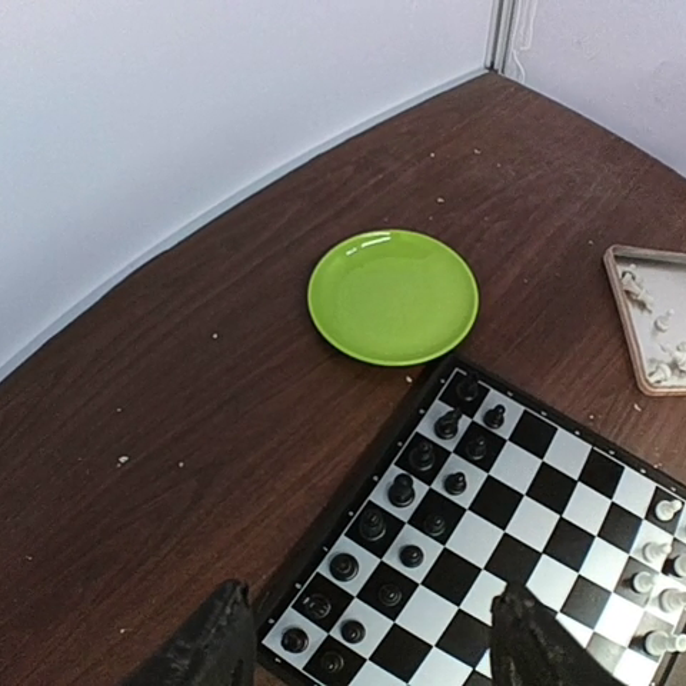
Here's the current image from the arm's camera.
gripper centering move for the small white pawn at [660, 642]: right: 20.6cm; down: 20.3cm
TCP approach offset of the board at [552, 513]: 18.4cm
required lateral move for the black chessmen at [403, 486]: right
forward end effector travel left to the small white pawn at [660, 642]: 9.0cm
